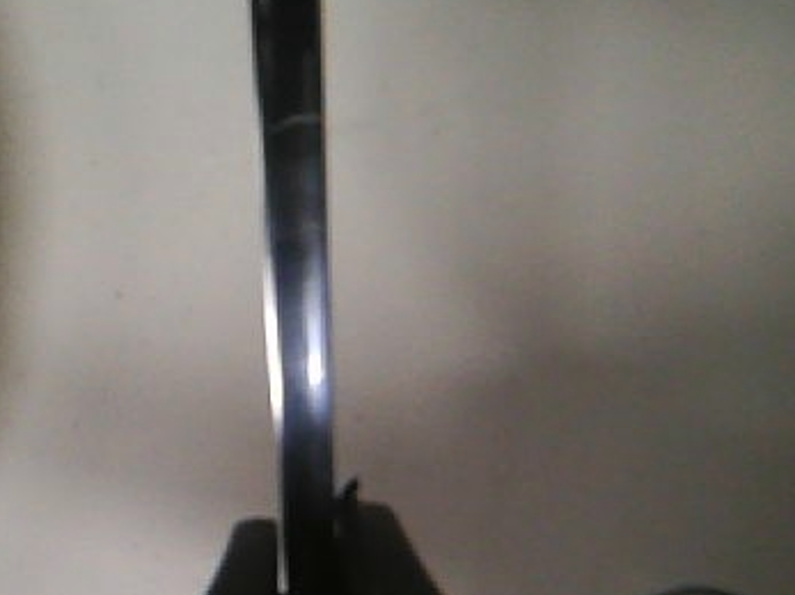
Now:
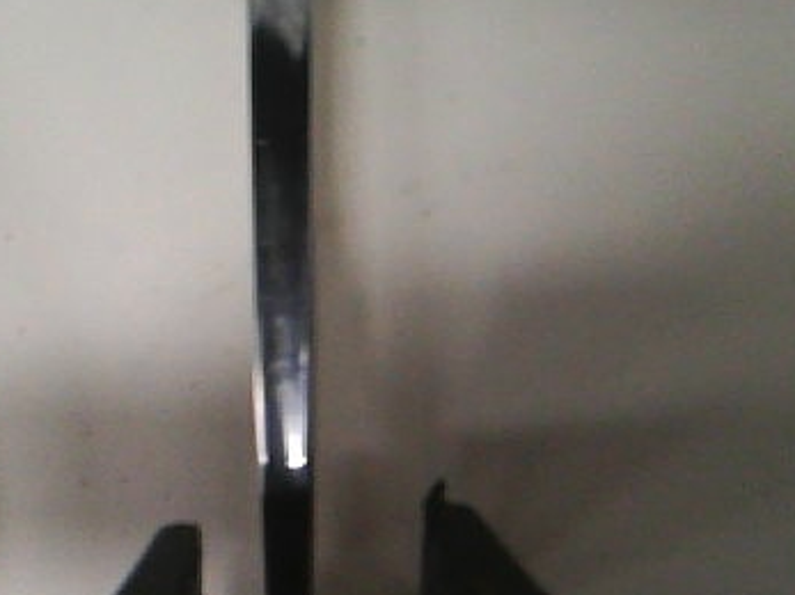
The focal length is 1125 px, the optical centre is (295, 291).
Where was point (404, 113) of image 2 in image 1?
[423, 53]
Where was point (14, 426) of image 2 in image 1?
[64, 237]
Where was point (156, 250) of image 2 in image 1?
[210, 120]
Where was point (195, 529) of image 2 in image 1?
on the gripper
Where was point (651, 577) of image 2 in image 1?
[532, 437]
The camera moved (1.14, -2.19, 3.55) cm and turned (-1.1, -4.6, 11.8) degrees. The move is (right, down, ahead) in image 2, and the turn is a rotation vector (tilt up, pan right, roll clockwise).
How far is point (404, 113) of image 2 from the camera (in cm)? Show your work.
Match in image 1: (423, 53)
Lens distortion: small
Corrected for the turn = (423, 53) rotated by (1.1, 4.6, -11.8) degrees = (461, -3)
Parallax in y = -3 - 113 = -116 px
Pixels from centre = -3 - 291 = -294 px
Depth = (focal length * move down - pixels from centre * move ahead) / parallax = (1125 * (-2.19) - (-294) * 3.55) / (-116) = (-2463.75 - (-1043.7)) / (-116) = -1420.05 / (-116) = 12.2 cm
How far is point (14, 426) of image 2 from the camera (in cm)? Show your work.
Match in image 1: (64, 237)
Lens distortion: small
Corrected for the turn = (64, 237) rotated by (1.1, 4.6, -11.8) degrees = (148, 255)
Parallax in y = 255 - 426 = -171 px
Pixels from centre = 255 - 291 = -36 px
Depth = (focal length * move down - pixels from centre * move ahead) / parallax = (1125 * (-2.19) - (-36) * 3.55) / (-171) = (-2463.75 - (-127.8)) / (-171) = -2335.95 / (-171) = 13.7 cm
